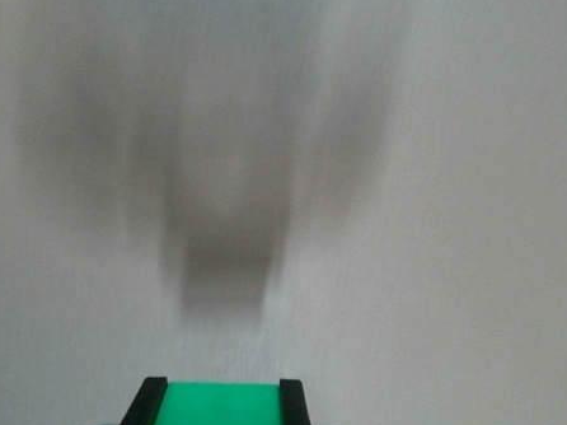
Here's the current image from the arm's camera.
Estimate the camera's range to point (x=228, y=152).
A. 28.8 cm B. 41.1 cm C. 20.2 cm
C. 20.2 cm
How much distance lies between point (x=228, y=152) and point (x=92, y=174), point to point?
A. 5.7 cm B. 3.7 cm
A. 5.7 cm
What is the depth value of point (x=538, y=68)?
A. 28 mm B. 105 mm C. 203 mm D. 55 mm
C. 203 mm
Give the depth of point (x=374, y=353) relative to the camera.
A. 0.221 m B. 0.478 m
A. 0.221 m
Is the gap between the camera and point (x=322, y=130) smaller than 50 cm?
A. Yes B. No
A. Yes
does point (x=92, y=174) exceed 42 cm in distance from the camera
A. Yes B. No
B. No
